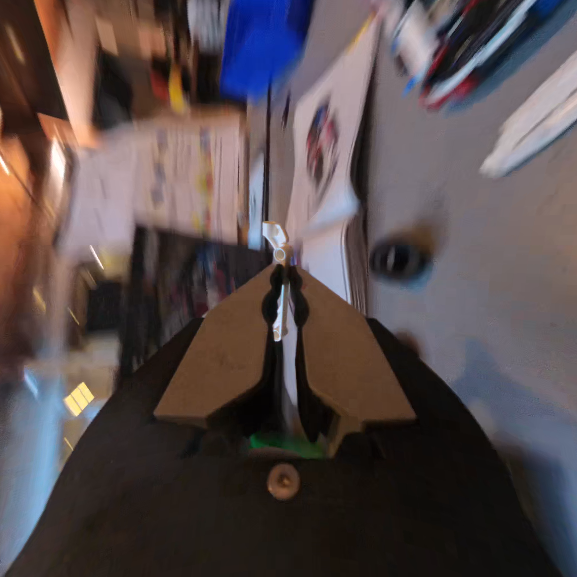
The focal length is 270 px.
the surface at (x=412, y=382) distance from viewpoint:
0.073 m.
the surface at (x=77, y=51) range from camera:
4.733 m.
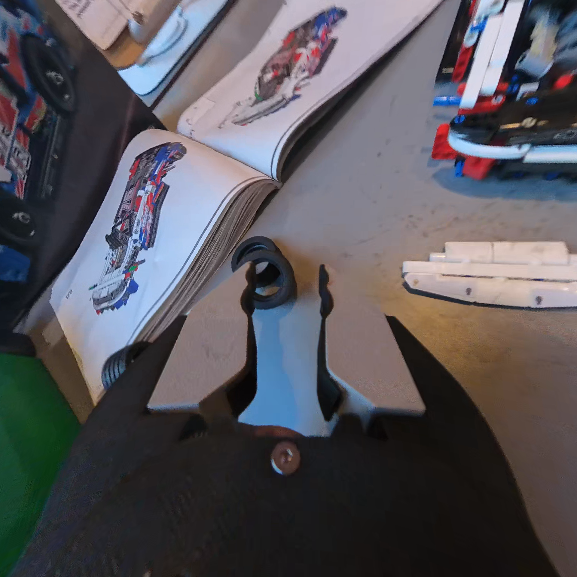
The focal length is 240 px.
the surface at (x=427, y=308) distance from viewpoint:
0.154 m.
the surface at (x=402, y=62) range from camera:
0.222 m.
